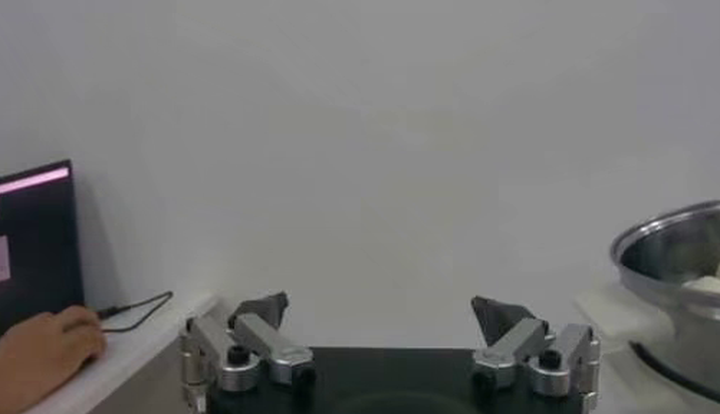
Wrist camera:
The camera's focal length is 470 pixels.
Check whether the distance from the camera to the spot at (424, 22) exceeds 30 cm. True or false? true
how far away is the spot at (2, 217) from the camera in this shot 72.3 cm
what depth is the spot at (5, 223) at 72.2 cm
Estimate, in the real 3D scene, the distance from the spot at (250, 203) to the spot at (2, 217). 38.8 cm
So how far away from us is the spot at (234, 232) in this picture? 71.5 cm
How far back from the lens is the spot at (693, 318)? 30.4 cm
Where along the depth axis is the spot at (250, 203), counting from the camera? 70.6 cm
